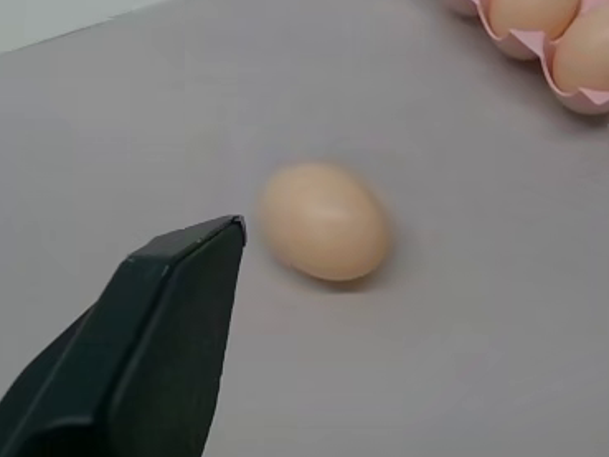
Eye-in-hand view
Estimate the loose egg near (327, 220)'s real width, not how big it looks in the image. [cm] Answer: Approximately 4.3 centimeters.
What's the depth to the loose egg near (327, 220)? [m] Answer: Estimated at 0.212 meters.
